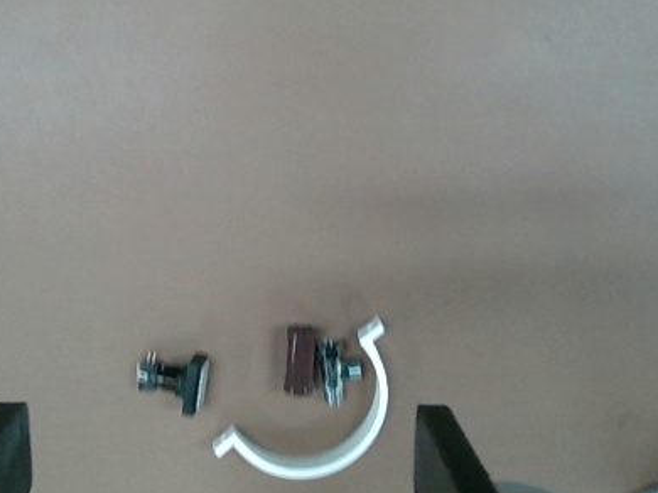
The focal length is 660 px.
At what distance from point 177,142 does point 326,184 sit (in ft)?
0.465

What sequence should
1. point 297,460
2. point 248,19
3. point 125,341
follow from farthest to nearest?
1. point 297,460
2. point 125,341
3. point 248,19

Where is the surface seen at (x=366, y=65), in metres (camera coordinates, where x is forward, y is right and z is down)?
(0.590, 0.034, -0.165)

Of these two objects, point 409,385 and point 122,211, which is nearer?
point 122,211

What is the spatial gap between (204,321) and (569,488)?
40.3cm

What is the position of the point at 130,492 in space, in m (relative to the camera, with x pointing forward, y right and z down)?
(0.639, -0.194, 0.239)

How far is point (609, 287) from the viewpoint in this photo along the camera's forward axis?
26.12 inches

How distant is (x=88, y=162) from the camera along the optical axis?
57.4cm

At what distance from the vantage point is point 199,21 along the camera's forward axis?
1.845 ft

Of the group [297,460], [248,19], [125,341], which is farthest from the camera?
[297,460]

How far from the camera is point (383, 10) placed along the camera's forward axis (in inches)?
22.96

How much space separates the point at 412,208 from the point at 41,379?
38.6 cm

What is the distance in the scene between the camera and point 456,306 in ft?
2.120

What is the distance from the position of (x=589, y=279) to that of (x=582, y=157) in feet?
0.386

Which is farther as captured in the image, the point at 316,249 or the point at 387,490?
the point at 387,490

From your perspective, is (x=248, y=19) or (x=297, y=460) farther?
(x=297, y=460)

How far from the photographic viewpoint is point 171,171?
58.5cm

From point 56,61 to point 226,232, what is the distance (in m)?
0.217

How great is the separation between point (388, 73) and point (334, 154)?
0.088 meters

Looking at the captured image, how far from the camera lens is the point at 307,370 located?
24.15 inches

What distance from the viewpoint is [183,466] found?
2.104ft

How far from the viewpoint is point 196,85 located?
57.3 cm

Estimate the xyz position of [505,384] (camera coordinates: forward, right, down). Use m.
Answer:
(0.668, 0.170, 0.132)
